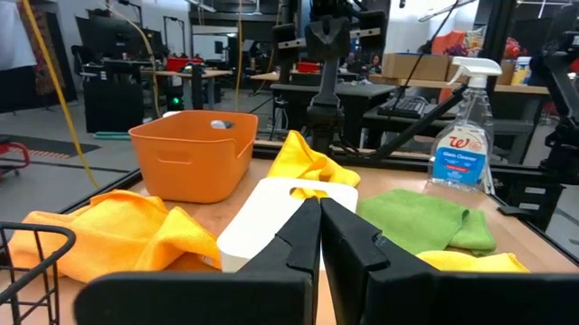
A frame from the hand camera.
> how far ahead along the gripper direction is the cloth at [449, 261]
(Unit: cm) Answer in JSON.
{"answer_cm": 15.2}
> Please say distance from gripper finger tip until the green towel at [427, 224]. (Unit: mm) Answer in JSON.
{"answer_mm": 400}
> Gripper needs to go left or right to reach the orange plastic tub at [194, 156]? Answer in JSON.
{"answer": "left"}
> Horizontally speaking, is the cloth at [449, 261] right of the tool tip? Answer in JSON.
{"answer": true}
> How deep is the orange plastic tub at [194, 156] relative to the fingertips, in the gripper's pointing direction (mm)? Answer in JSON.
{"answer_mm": 346}
